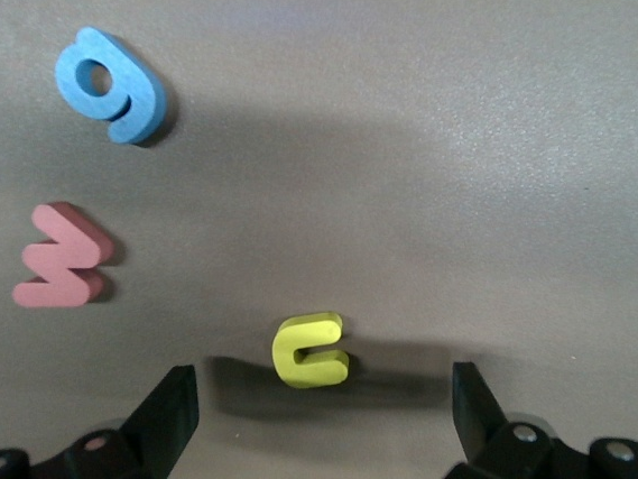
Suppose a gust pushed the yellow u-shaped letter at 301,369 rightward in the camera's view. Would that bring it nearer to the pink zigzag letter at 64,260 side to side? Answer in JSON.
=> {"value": "no"}
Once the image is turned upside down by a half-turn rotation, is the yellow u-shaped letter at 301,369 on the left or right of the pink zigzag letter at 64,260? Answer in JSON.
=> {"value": "left"}
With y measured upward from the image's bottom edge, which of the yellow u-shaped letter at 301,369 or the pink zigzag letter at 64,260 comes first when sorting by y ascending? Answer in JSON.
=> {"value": "the yellow u-shaped letter"}
